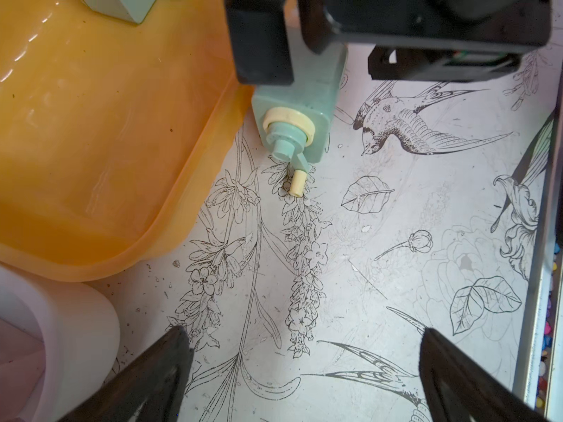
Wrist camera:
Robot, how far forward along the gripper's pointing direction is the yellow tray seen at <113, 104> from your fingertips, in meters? 0.17 meters in the pointing direction.
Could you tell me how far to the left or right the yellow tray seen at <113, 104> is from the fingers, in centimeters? It comes to 17 centimeters to the left.
